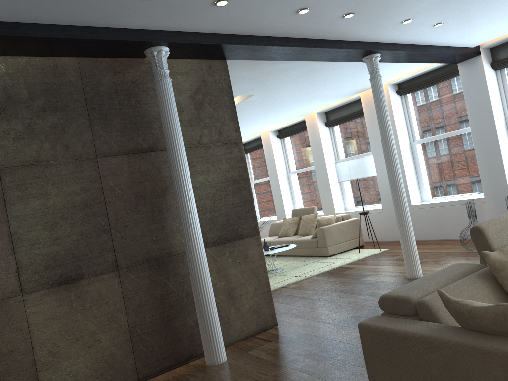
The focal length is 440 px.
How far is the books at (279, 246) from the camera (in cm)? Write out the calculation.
Edges: (269, 248), (289, 244)
Actual span ≈ 36.8 cm
Apparent span = √((289 − 269)² + (248 − 244)²) = 20 px
Distance = focal length × actual span / apparent span = 440 × 36.8 / 20 = 809.6 cm
